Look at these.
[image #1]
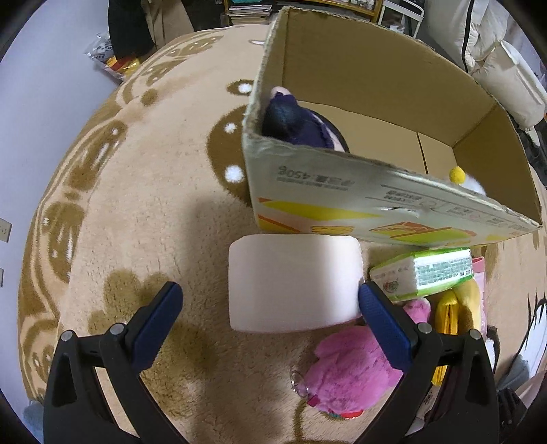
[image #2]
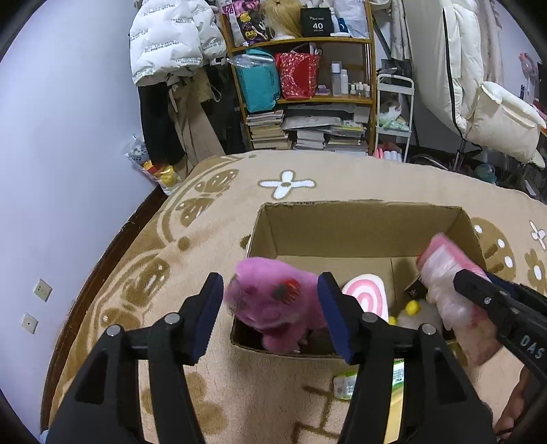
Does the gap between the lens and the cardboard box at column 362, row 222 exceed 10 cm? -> yes
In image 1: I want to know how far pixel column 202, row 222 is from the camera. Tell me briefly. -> I'd say 15.7 cm.
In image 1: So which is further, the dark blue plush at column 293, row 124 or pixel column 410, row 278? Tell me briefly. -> Pixel column 410, row 278 is deeper.
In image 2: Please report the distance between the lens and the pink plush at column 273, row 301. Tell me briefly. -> I'd estimate 12.9 cm.
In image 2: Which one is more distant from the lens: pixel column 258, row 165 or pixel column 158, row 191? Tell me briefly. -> Pixel column 158, row 191, it's more distant.
